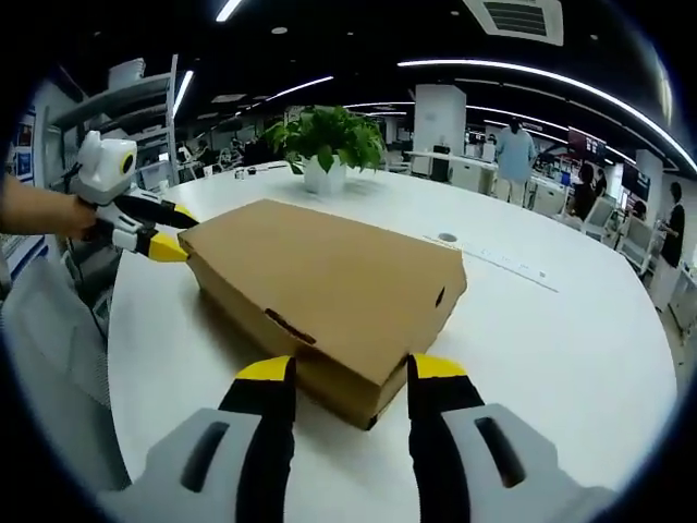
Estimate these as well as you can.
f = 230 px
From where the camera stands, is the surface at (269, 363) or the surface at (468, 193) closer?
surface at (269, 363)

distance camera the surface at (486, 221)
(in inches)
21.2

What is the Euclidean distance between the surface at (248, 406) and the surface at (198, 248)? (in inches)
7.4

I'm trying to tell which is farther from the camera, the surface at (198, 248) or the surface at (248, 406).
surface at (198, 248)

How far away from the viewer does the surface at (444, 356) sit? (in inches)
7.8

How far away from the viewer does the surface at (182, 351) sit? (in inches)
7.4

